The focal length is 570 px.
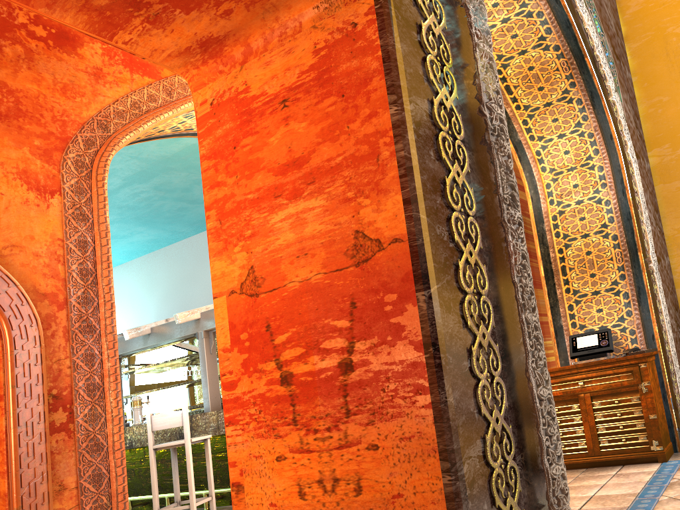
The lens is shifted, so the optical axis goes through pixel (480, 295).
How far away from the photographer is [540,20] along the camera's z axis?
17.2 ft

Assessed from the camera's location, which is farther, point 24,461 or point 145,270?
point 145,270

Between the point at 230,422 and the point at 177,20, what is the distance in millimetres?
1667

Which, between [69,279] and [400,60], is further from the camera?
[69,279]

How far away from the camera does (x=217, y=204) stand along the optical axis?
2.53 m

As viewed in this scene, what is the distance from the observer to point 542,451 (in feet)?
7.76

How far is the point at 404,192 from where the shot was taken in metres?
2.07

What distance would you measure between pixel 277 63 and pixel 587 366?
4.23 meters

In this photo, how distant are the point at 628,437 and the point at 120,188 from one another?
24.1ft

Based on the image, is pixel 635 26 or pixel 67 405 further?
pixel 635 26

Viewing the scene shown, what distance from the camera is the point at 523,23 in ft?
17.3

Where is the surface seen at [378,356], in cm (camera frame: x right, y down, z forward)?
(-36, 22, 208)

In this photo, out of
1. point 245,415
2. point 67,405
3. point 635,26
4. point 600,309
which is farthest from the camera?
point 635,26

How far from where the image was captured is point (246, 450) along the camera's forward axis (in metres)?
2.37

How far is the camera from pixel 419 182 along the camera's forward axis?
82.5 inches

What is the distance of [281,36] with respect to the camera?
93.7 inches

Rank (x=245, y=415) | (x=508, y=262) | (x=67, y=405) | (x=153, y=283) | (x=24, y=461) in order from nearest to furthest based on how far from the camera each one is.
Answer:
(x=245, y=415) < (x=508, y=262) < (x=24, y=461) < (x=67, y=405) < (x=153, y=283)

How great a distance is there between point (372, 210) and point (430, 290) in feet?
1.31

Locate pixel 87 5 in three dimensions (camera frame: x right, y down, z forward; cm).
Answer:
(-147, -108, 211)

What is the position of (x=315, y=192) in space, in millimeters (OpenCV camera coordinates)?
(-654, -412, 2268)

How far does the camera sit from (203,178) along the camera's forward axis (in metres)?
2.59

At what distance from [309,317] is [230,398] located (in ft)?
1.83

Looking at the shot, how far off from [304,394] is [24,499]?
2.54 metres
